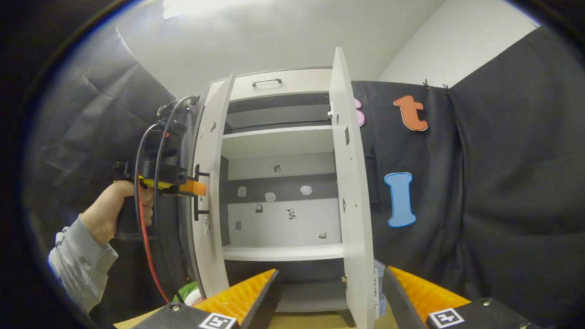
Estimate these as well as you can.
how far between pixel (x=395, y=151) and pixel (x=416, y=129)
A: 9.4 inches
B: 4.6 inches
A
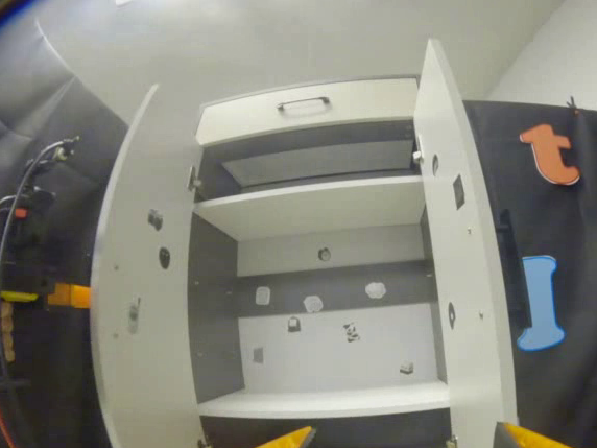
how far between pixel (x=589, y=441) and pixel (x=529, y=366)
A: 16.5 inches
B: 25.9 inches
A
